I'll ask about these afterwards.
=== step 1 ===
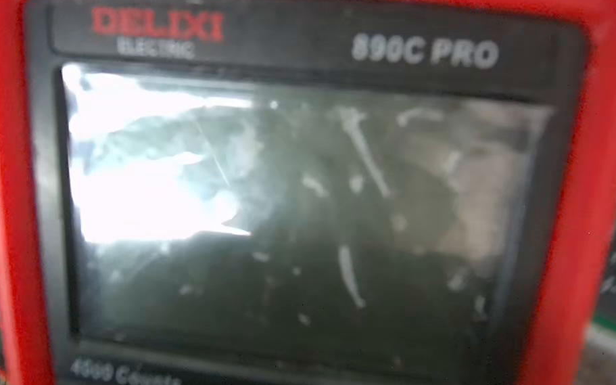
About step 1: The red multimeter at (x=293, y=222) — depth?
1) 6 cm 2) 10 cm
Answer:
1
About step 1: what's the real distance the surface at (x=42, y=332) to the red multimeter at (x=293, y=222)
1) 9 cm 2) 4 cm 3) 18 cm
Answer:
2
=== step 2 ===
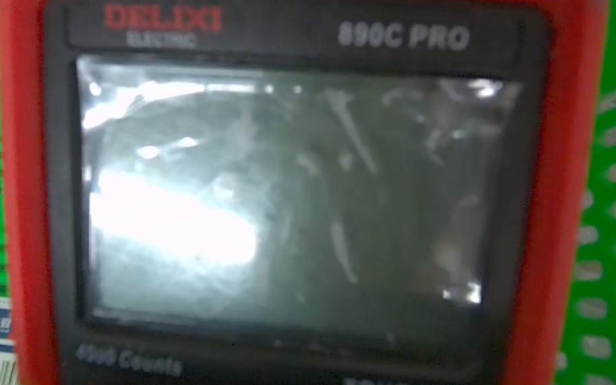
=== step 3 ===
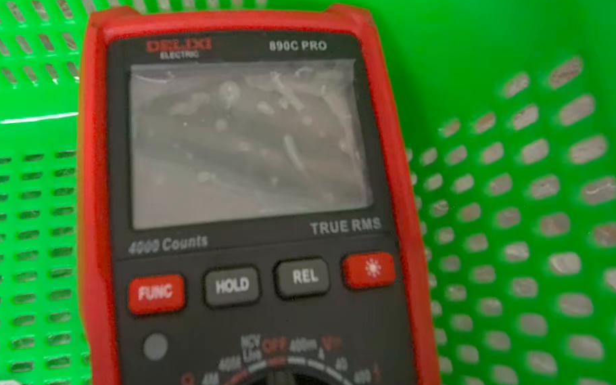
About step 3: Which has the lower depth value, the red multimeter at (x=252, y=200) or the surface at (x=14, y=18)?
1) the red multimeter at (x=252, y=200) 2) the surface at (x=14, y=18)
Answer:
1
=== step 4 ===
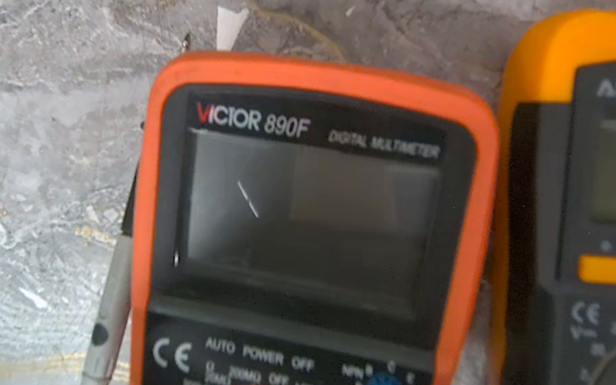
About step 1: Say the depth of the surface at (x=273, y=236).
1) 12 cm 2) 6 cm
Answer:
2
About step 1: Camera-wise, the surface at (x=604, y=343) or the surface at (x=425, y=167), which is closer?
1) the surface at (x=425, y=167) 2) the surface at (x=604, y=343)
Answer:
1
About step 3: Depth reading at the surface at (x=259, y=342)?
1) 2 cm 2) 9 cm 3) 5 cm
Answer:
2
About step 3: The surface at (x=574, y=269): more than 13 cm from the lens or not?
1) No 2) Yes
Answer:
1
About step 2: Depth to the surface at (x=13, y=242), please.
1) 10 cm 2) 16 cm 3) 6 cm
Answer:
3
